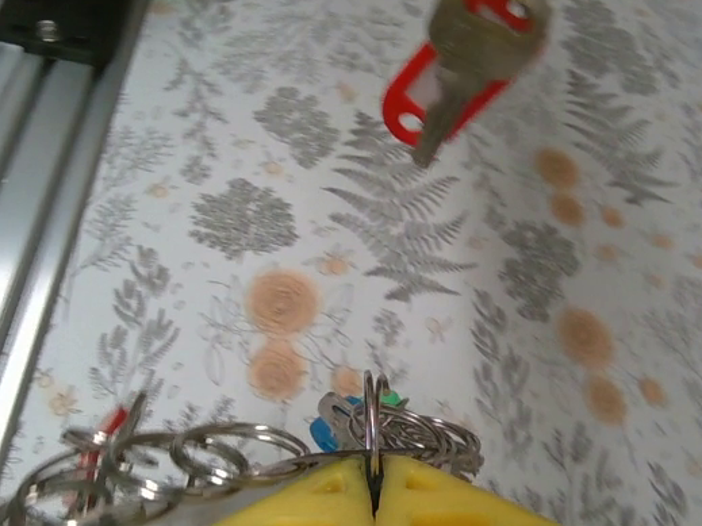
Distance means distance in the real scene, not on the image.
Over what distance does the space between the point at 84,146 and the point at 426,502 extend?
321 mm

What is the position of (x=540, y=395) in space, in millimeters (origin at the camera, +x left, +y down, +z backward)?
(-112, 78, -305)

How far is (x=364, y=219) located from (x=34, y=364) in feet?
0.652

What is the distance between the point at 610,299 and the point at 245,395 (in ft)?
0.829

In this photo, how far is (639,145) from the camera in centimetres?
45.7

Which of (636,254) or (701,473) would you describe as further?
(636,254)

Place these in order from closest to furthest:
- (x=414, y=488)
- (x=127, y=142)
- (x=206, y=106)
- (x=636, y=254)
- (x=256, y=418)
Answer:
(x=414, y=488) < (x=256, y=418) < (x=127, y=142) < (x=206, y=106) < (x=636, y=254)

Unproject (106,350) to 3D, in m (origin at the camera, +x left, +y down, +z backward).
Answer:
(0.121, 0.044, -0.262)

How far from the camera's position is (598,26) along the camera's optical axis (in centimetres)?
54.7

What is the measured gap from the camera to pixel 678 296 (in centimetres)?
37.4

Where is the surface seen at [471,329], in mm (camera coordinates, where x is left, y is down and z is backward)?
(-73, 40, -318)

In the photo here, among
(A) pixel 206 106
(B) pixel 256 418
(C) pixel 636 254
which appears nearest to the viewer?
(B) pixel 256 418

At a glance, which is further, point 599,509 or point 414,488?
point 599,509

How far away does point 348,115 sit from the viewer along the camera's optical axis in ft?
1.276

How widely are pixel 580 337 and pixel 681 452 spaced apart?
0.089 meters

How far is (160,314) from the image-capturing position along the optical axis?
0.278 metres

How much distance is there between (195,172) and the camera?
0.331m

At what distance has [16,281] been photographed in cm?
26.9

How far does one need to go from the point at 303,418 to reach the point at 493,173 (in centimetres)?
23.3

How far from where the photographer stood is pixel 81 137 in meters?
0.327

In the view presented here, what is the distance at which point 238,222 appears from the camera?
319 mm

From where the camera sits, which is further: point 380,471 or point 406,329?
point 406,329

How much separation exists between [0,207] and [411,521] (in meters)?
0.302
